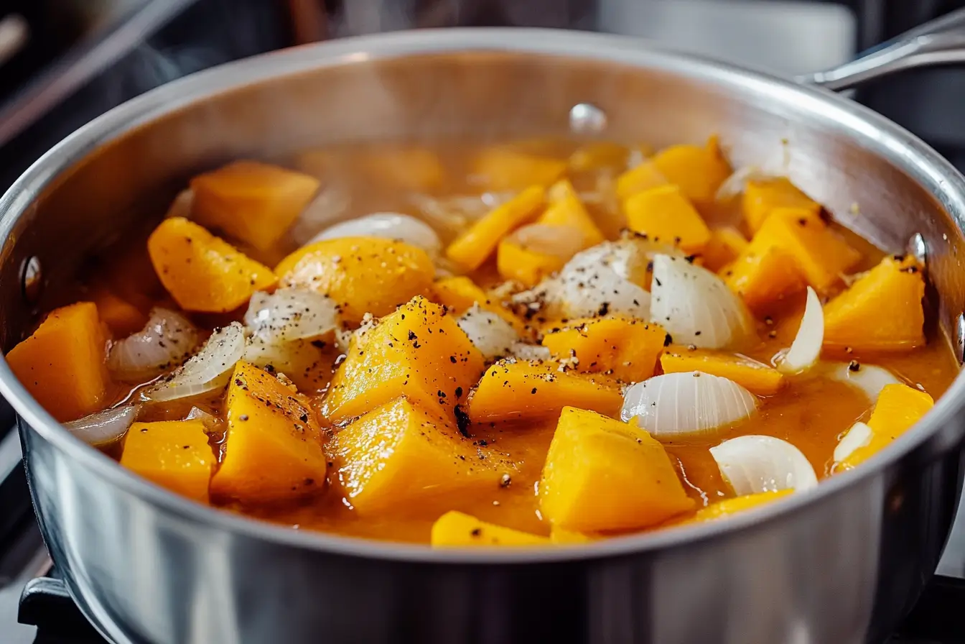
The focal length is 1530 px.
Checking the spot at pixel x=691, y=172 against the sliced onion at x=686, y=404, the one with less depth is the sliced onion at x=686, y=404.
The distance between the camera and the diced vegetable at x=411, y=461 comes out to 37.7 cm.
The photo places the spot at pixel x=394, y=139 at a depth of 54.4 cm.
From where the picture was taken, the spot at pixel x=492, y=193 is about 53.8 cm away.
